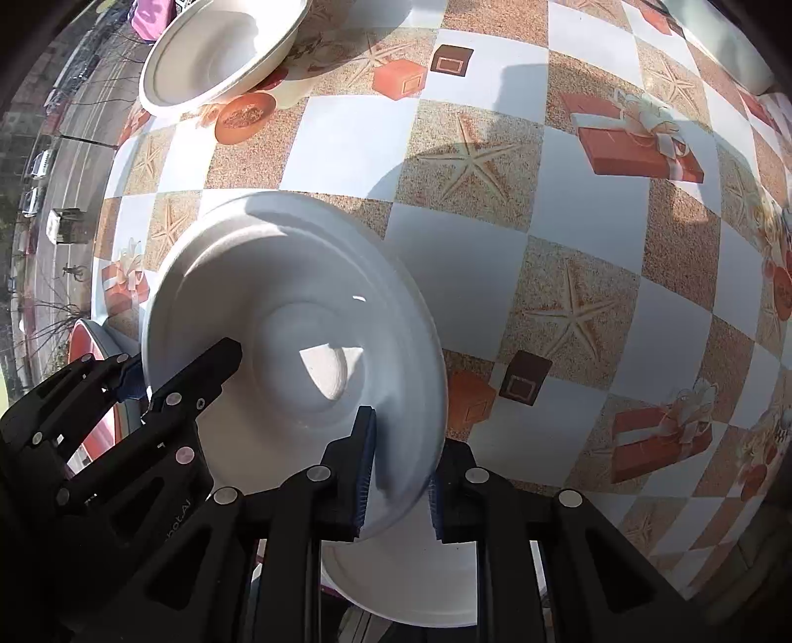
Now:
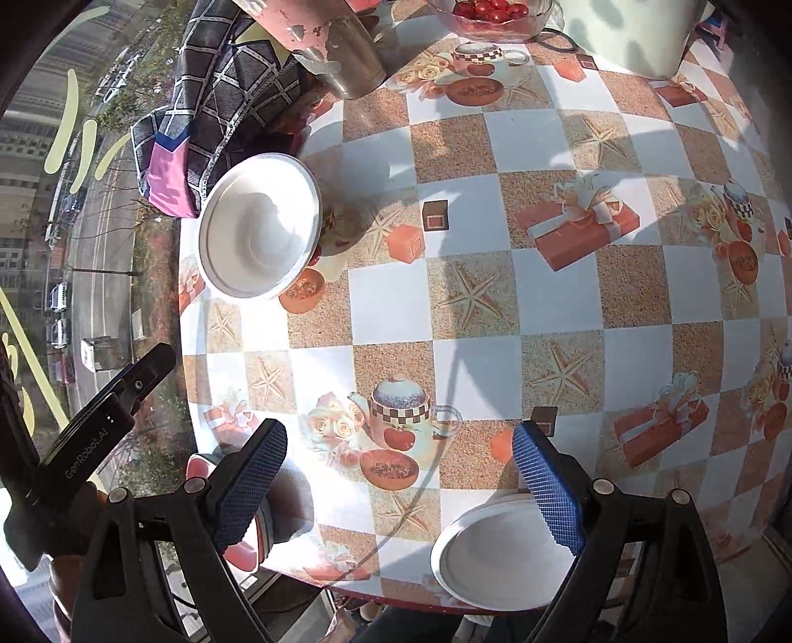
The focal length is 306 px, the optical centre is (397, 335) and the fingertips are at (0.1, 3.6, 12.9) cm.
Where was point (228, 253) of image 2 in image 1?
[182, 67]
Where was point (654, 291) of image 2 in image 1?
[704, 262]
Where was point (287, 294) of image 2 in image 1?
[226, 122]
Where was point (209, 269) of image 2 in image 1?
[149, 78]
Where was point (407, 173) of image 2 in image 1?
[432, 17]
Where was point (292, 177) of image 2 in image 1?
out of view
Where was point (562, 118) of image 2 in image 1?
[638, 45]
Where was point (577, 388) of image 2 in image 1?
[587, 344]
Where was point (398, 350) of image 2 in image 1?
[338, 206]
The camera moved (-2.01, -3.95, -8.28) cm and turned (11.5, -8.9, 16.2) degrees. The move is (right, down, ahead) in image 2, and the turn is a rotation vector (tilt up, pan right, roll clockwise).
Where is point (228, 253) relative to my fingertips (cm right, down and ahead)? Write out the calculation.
In image 1: (182, 67)
Lens distortion: too large to triangulate
Depth by eye ≈ 25.3 cm
Right of the camera ≈ -16.2 cm
Down from the camera ≈ -7.8 cm
From the fingertips = (right, down, depth) - fingertips = (-16.2, -7.8, 25.3) - (0.1, 3.6, 12.9) = (-16.3, -11.4, 12.4) cm
If I closed now, would that point be between the fingertips? no
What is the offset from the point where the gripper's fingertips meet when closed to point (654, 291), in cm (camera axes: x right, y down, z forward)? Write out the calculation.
In image 1: (704, 262)
Lens distortion: too large to triangulate
Depth by eye ≈ 17.1 cm
Right of the camera ≈ 19.8 cm
Down from the camera ≈ -3.4 cm
From the fingertips = (right, down, depth) - fingertips = (19.8, -3.4, 17.1) - (0.1, 3.6, 12.9) = (19.7, -7.0, 4.2) cm
If I closed now, would that point be between the fingertips? no
